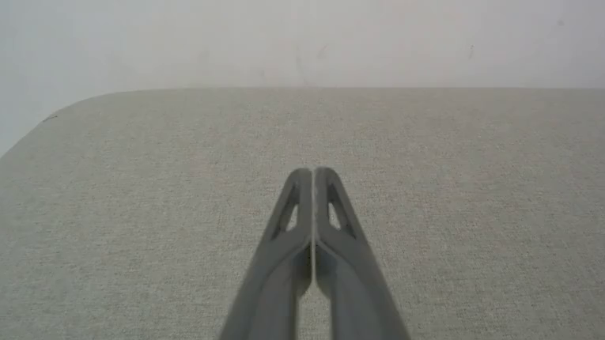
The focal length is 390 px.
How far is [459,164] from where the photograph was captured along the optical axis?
0.30m

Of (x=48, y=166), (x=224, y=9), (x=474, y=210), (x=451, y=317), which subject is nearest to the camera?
(x=451, y=317)

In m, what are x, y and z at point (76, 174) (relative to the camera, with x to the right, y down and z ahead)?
(-0.188, 0.003, 0.335)

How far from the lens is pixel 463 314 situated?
0.21m

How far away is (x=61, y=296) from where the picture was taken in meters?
0.24

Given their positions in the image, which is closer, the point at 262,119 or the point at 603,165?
the point at 603,165

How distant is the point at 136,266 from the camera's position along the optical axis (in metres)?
0.25

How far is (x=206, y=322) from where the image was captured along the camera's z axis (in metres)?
0.22

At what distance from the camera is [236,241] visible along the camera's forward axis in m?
0.26

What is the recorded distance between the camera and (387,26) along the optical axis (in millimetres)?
548

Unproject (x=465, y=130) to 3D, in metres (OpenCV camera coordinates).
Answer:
(0.147, -0.035, 0.344)

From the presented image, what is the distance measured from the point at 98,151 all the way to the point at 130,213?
0.11 meters

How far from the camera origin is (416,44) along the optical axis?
565 millimetres

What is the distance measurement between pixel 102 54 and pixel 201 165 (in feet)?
1.28

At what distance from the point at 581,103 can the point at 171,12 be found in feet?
1.75

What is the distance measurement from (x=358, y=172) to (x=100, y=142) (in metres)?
0.25

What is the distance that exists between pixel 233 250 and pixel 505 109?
0.29 metres

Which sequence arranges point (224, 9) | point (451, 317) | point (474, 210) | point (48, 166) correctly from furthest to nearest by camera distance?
point (224, 9) > point (48, 166) > point (474, 210) > point (451, 317)

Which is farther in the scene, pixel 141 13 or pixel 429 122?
pixel 141 13

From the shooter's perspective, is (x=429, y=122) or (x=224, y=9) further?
(x=224, y=9)

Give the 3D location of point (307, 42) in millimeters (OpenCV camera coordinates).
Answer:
(6, -192, 571)

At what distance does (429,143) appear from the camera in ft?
1.08

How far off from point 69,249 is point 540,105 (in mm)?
427
